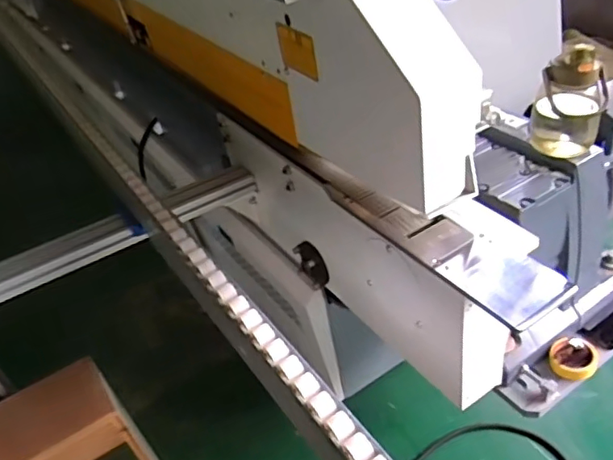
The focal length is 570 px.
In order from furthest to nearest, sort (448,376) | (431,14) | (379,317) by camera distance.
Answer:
1. (379,317)
2. (448,376)
3. (431,14)

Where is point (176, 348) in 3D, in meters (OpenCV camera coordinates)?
(-0.384, 0.359, 1.758)

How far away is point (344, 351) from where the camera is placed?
1.470 meters

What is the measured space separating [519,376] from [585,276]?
0.834ft

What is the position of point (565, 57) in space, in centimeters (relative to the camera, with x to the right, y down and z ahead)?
(42.4, -28.2, 90.2)

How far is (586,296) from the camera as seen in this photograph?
3.802 feet

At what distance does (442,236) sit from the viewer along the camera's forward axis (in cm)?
89.9

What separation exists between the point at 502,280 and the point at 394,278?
0.217 metres

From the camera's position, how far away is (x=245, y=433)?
171.9cm

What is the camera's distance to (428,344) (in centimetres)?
99.8

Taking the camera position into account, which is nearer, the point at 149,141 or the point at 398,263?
the point at 398,263

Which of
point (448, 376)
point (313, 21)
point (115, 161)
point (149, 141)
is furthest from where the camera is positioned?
point (149, 141)

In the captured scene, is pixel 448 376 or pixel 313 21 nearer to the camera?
pixel 313 21

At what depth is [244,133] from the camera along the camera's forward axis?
1.344m

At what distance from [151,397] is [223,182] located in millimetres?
693

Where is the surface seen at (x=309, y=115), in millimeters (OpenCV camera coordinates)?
(10, -200, 1028)

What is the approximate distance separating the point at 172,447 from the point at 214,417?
0.461 ft

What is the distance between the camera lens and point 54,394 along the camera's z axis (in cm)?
126.2

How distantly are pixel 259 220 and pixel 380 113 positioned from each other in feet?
2.262

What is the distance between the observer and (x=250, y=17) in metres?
1.062

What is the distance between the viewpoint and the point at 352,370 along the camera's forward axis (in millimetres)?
1495

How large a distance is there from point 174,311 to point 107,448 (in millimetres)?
1201

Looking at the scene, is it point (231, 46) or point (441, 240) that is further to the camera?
point (231, 46)
